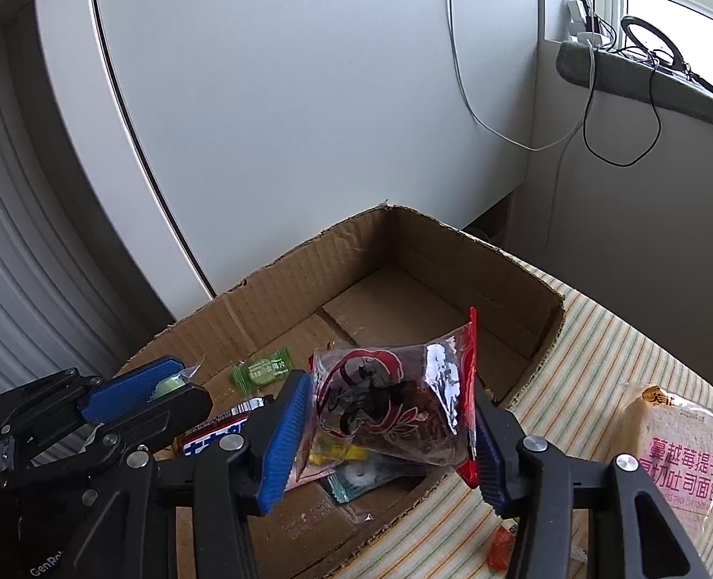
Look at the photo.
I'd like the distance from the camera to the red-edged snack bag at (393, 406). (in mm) 87 millimeters
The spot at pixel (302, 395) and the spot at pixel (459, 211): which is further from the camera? The spot at pixel (459, 211)
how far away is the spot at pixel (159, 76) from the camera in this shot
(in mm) 156 millimeters
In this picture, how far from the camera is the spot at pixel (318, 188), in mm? 301 millimeters
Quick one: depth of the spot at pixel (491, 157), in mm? 476 millimeters
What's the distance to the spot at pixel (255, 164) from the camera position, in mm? 246 millimeters
